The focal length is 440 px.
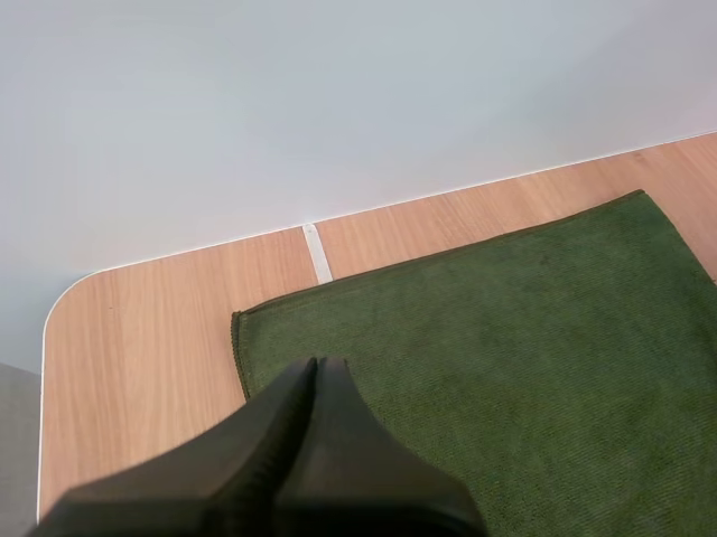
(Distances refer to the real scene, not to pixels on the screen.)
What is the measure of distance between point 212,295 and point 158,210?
0.258ft

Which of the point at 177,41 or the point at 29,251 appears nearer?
the point at 177,41

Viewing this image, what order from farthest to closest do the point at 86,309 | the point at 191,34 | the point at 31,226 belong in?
the point at 86,309, the point at 31,226, the point at 191,34

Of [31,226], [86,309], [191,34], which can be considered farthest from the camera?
[86,309]

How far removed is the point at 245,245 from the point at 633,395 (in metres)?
0.325

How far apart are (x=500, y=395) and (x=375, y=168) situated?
0.641 ft

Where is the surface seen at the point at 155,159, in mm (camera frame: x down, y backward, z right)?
(-66, -268, -130)

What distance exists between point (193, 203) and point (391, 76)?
166 millimetres

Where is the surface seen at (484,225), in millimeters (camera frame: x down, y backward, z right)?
(-36, -388, 106)

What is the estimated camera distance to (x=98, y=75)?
209 mm

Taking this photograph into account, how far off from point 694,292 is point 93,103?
448 millimetres

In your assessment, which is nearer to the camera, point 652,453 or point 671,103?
point 652,453

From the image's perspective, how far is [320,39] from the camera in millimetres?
226

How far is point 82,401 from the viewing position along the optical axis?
311mm

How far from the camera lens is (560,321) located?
344mm

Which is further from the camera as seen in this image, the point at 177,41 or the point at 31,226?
the point at 31,226

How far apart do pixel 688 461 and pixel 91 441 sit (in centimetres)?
41.6

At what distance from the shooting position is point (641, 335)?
34.0 centimetres

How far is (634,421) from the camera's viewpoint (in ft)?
1.021

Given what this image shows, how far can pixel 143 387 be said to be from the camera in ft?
1.037

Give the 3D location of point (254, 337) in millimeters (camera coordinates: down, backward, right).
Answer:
(54, -332, -84)

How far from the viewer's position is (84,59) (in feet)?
0.656

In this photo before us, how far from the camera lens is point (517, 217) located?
392mm
